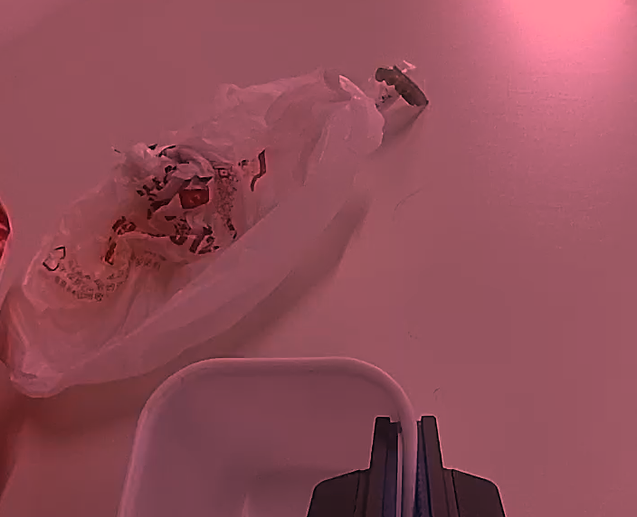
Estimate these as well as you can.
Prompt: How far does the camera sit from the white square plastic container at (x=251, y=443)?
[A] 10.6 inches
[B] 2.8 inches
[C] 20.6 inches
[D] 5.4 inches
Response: D

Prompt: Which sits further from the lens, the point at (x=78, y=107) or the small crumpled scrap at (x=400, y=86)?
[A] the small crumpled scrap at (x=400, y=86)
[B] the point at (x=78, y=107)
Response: B

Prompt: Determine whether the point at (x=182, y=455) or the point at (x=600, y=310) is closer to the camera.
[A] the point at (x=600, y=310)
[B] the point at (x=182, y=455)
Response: B

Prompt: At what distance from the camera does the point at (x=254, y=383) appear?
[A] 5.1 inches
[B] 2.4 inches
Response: A

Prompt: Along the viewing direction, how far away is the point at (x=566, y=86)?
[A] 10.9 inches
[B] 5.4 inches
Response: A

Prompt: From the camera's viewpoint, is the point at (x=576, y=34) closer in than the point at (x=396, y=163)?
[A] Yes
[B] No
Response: B

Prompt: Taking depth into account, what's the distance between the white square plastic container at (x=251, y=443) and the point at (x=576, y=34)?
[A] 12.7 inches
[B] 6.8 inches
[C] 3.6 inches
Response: A

